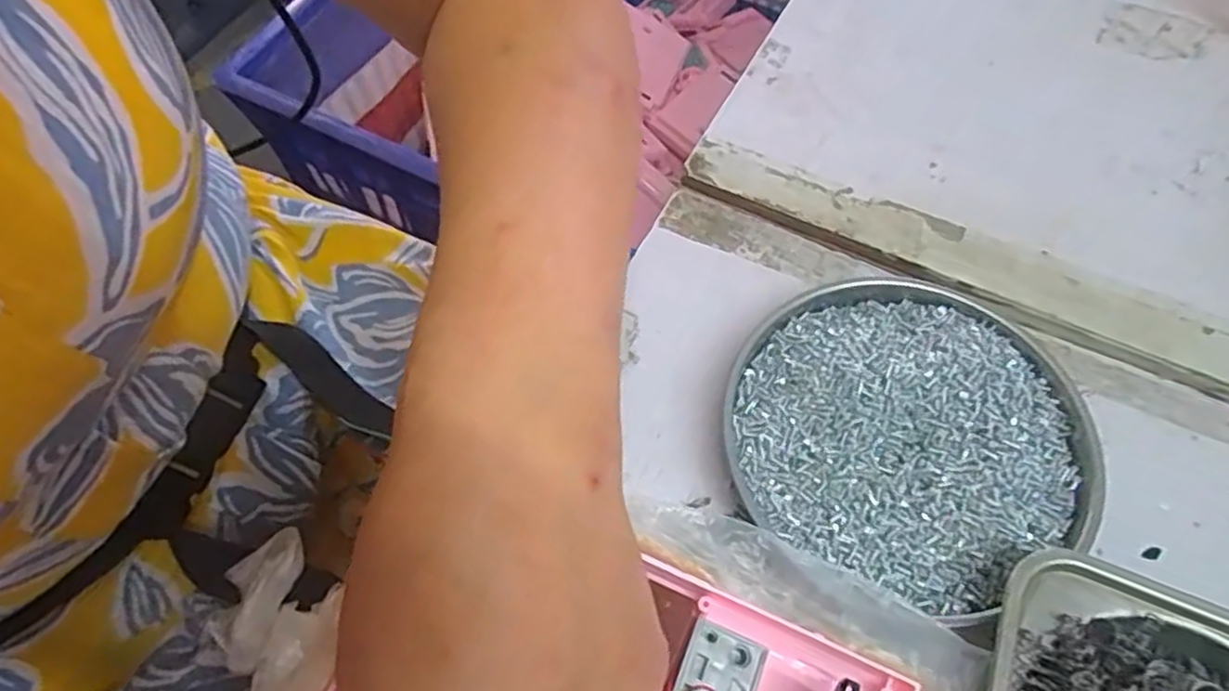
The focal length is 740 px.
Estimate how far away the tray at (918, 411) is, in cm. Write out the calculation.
Opposite edges: (738, 352), (1095, 542)
Physical size: about 15.6 cm
Size in the image = sqrt((1095 - 738)^2 + (542 - 352)^2) = 404 px
Distance = focal length * physical size / size in the image = 740 * 15.6 / 404 = 28.6 cm
